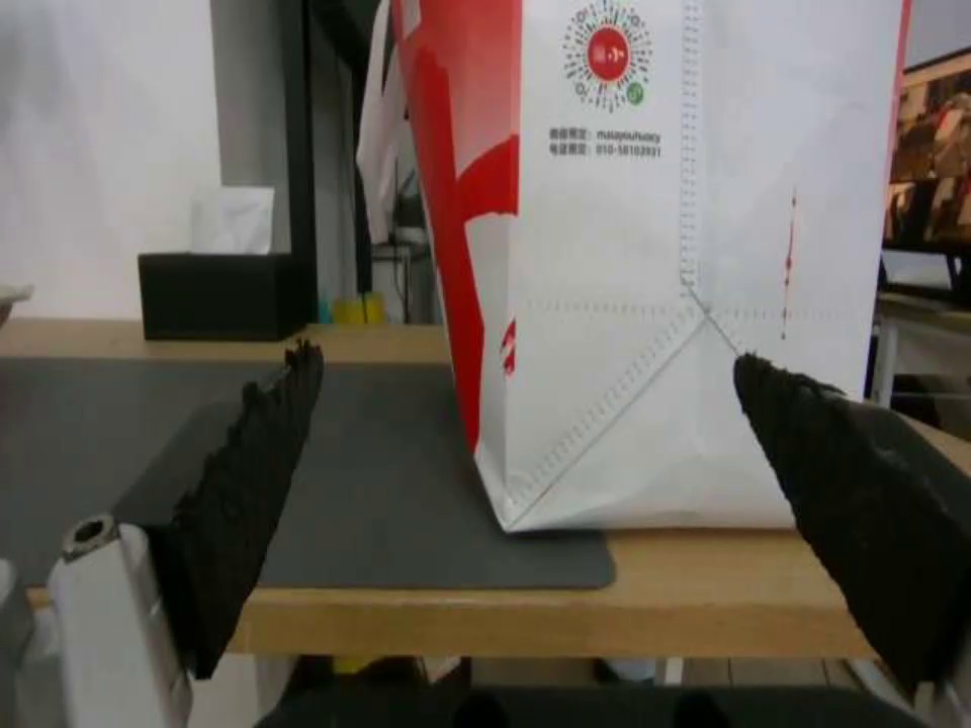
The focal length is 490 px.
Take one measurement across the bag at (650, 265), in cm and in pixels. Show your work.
Real size ≈ 24.7 cm
Endpoints: (437, 265), (877, 265)
Size in the image = 877 − 437 = 440 px
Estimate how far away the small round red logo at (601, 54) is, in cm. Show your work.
Real size ≈ 2.2 cm
Endpoints: (587, 54), (629, 54)
Size in the image = 629 − 587 = 42 px
Depth = focal length × real size ÷ size in the image = 490 × 2.2 ÷ 42 = 25.7 cm
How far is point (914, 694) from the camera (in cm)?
7.6
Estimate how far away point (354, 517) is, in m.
0.303
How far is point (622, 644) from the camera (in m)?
0.242
